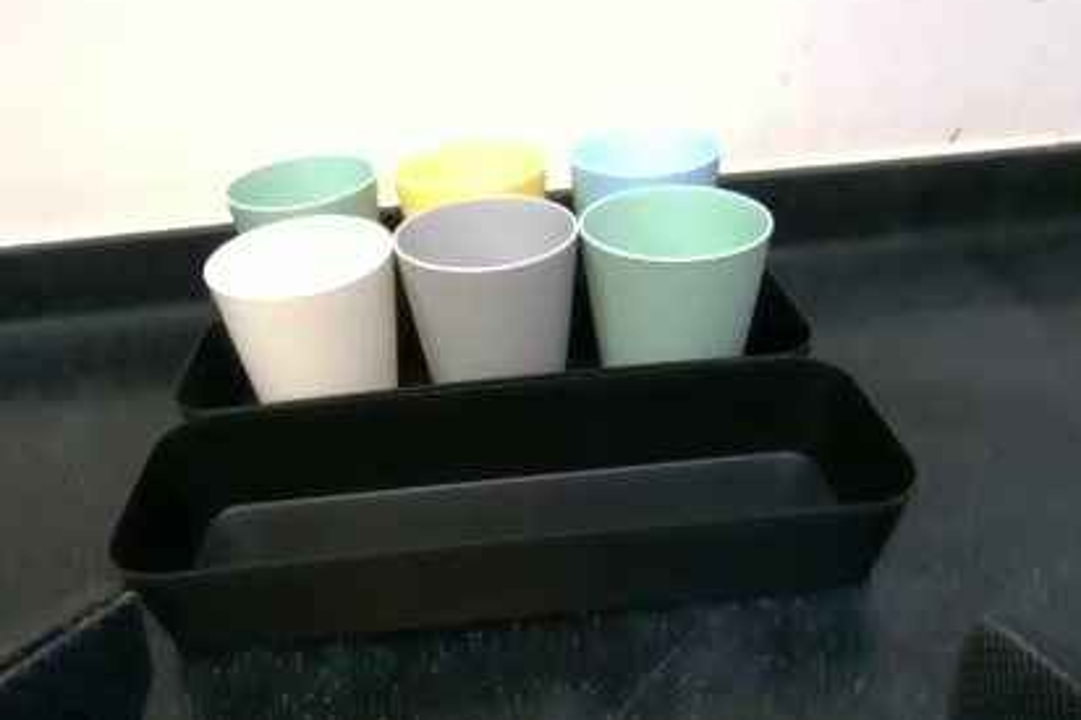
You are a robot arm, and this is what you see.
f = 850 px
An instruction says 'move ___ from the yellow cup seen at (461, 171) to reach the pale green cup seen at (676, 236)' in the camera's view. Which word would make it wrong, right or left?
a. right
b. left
b
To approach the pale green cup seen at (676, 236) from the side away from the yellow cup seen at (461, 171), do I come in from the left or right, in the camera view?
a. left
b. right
b
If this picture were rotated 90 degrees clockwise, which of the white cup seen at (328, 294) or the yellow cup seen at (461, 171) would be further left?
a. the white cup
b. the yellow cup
a
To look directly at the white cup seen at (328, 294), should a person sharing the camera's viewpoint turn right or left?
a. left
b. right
a
